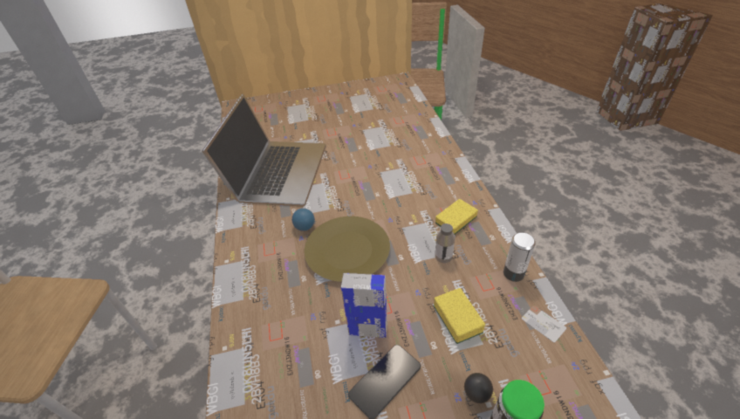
> I'd like the distance from the camera to the box seen at (365, 304).
Options: 0.9 metres | 1.4 metres
0.9 metres
> The box seen at (365, 304) is how far from the plate seen at (346, 247)? Roughly is fine.
0.3 metres
> Checking: how far is the bottle seen at (445, 243) from the laptop seen at (261, 161)?
Options: 2.8 metres | 0.4 metres | 1.5 metres | 0.7 metres
0.7 metres
> Please tell me the depth of the laptop seen at (261, 161) as seen from the camera.
Options: 3.0 metres | 1.5 metres
1.5 metres
